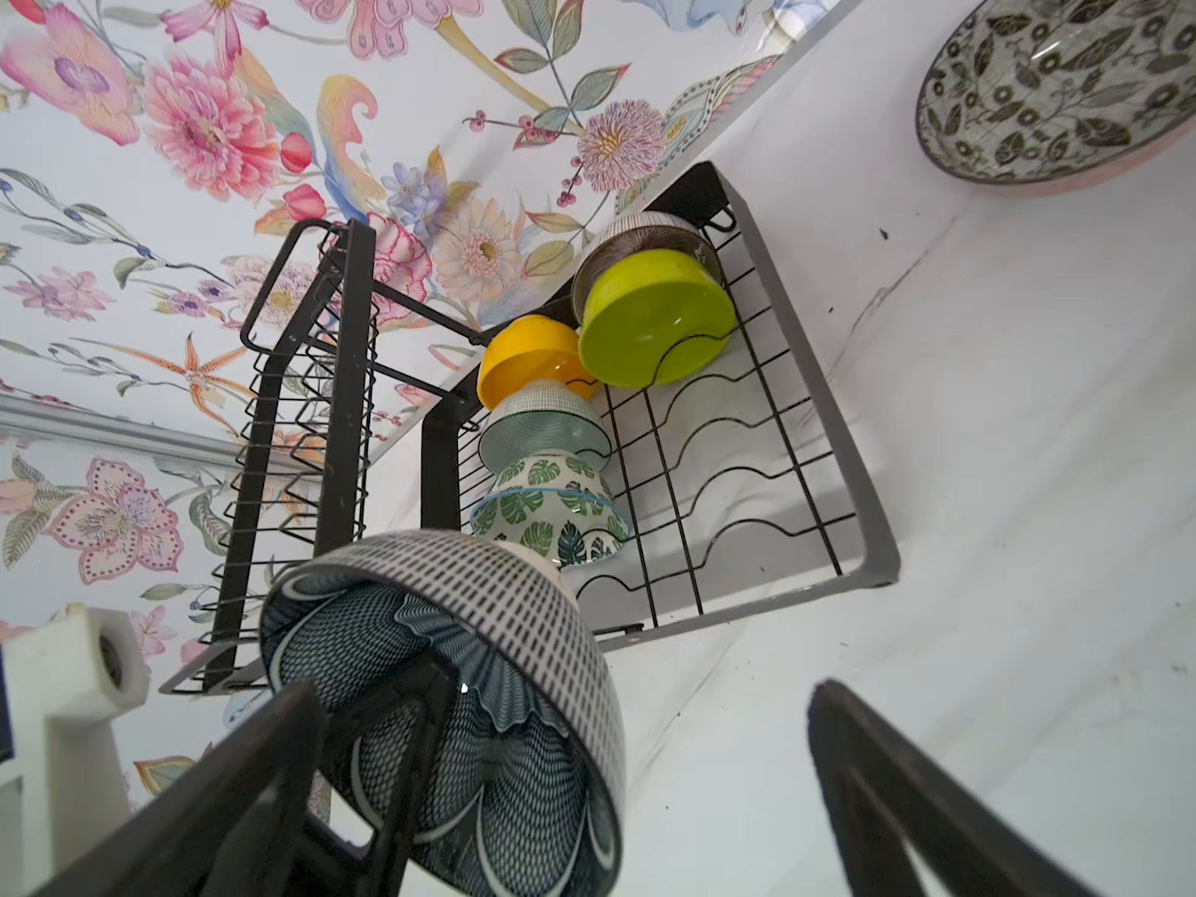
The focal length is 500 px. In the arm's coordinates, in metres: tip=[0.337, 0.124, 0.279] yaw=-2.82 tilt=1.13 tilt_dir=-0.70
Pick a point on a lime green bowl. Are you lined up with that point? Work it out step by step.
Lime green bowl: pixel (658, 322)
Spot straight below the gripper: (934, 679)
Error right in the image ~ -0.108 m
Error up in the image ~ 0.236 m
Image right, in the arm's axes = (cos(yaw), sin(yaw)) = (cos(-2.82), sin(-2.82)) = (-0.949, -0.316)
Image up, in the arm's axes = (-sin(yaw), cos(yaw)) = (0.316, -0.949)
Move = error right * image right + error up * image up = -0.108 * (-0.949, -0.316) + 0.236 * (0.316, -0.949) = (0.177, -0.190) m
Target = tip + move = (0.337, 0.124) + (0.177, -0.190) = (0.514, -0.066) m
Length of the move = sqrt(0.177**2 + (-0.190)**2) = 0.260 m
Lined up (within 0.02 m)? 0.260 >= 0.02, so no
